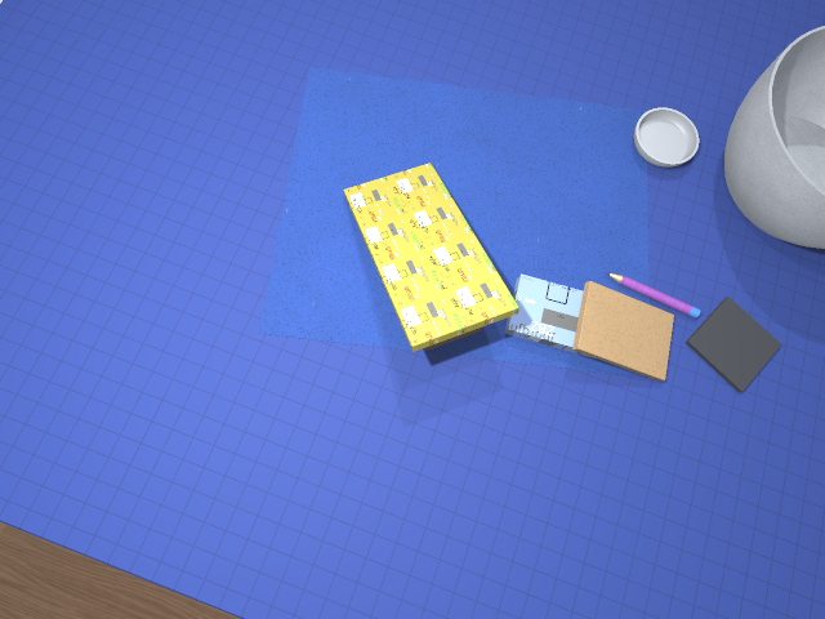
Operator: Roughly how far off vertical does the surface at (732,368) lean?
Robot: 90 deg
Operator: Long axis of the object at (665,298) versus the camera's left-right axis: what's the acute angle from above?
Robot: 25 deg
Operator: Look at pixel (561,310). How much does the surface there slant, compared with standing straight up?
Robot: 90 deg
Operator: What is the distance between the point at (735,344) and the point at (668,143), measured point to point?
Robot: 9.1in
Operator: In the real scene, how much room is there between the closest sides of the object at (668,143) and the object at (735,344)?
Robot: 5.9in
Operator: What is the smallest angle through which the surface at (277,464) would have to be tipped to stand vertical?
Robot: 90 deg
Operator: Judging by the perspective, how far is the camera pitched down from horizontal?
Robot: 75 deg
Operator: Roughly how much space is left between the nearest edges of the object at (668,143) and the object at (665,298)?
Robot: 5.3in
